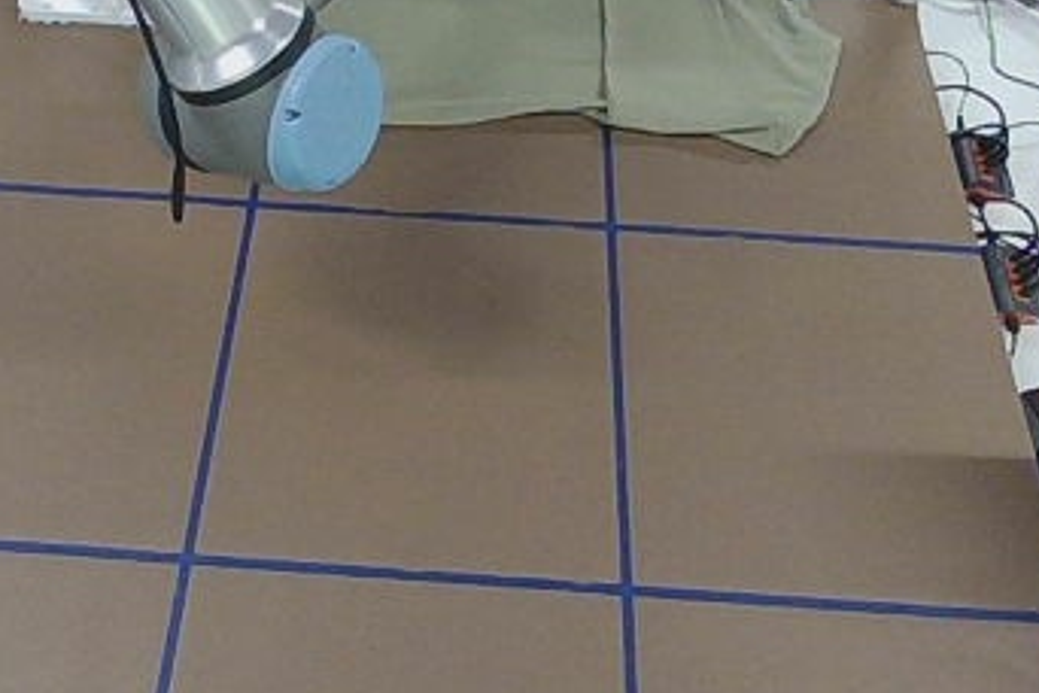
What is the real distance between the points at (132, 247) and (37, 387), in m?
0.18
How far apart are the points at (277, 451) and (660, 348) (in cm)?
40.2
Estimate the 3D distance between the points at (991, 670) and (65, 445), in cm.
86.0
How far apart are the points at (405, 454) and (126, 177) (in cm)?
46.2
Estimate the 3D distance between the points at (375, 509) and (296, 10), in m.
0.49
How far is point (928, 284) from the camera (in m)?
1.19
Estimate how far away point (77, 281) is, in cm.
119.4
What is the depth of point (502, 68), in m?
1.38
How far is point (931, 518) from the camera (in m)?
1.05
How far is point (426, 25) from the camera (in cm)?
141.3
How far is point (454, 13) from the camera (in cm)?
142.1
